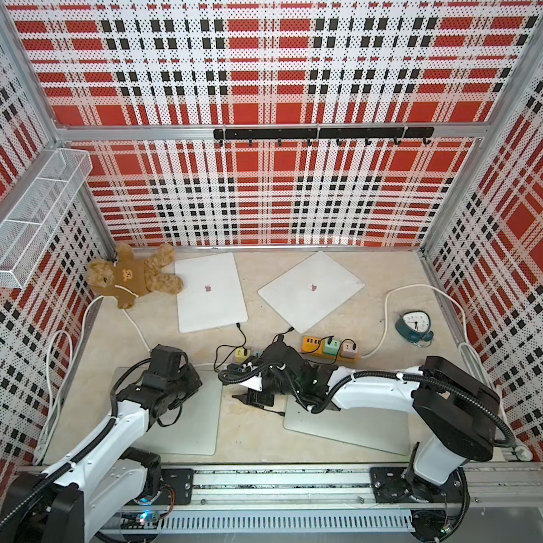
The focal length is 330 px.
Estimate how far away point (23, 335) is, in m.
0.807
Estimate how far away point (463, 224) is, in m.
1.072
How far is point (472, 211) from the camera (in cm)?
102.4
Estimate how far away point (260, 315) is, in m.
1.056
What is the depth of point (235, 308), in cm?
105.7
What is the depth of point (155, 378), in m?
0.673
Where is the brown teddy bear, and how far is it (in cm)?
(126, 277), 104.7 cm
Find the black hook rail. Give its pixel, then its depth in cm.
(280, 135), 89.7 cm
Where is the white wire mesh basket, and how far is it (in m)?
(9, 258), 0.695 m
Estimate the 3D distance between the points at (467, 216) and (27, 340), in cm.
130.7
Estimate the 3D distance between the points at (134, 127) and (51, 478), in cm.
83.5
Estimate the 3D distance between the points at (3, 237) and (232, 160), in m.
0.617
